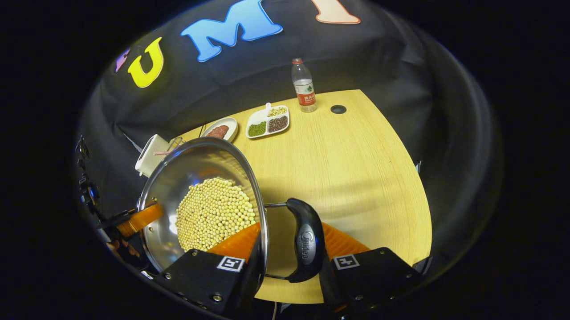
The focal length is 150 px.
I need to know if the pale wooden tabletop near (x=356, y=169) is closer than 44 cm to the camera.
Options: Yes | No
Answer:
Yes
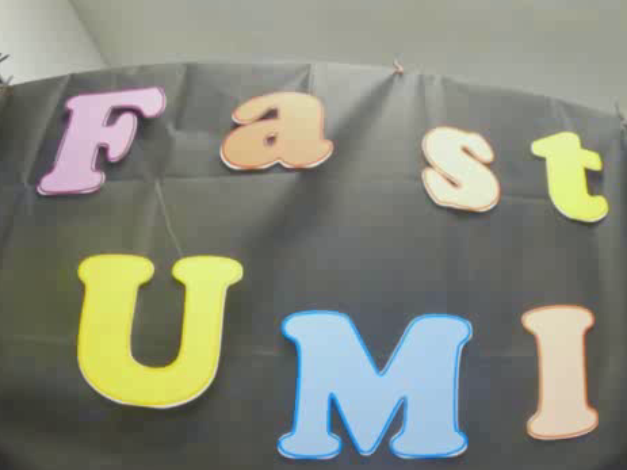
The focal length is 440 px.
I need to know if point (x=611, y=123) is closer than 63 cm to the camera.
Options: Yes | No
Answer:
No
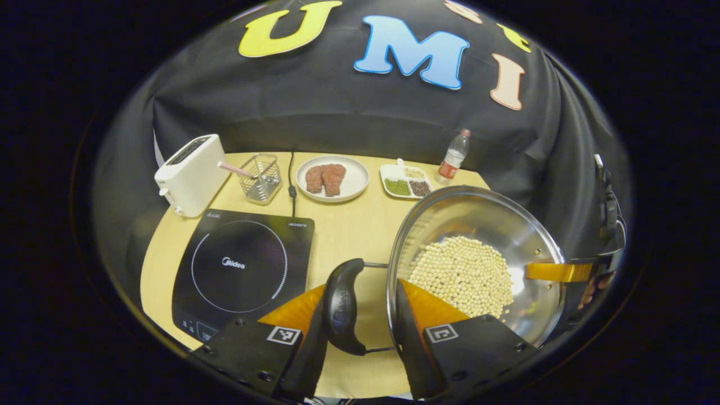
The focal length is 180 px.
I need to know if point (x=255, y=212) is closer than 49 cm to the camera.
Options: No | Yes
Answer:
Yes
